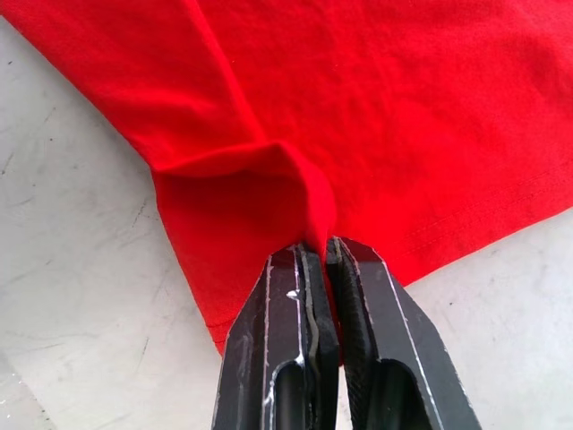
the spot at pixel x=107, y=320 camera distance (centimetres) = 12
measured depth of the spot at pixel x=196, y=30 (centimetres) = 11
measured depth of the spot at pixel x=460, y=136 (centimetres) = 13
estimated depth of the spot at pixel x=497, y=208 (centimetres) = 13
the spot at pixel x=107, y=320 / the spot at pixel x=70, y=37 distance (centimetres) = 9
